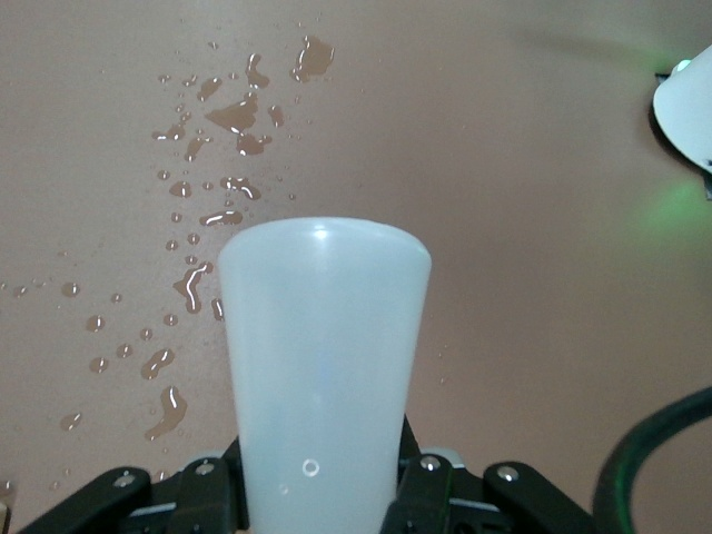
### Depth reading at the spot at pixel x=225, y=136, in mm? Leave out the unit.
374

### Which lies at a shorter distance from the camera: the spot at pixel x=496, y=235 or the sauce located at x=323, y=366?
sauce located at x=323, y=366

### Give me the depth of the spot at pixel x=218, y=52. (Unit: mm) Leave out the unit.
408

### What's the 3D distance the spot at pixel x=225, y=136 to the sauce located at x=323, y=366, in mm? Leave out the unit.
313

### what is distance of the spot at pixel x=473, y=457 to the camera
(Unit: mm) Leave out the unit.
310

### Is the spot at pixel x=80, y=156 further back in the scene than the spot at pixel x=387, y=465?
yes

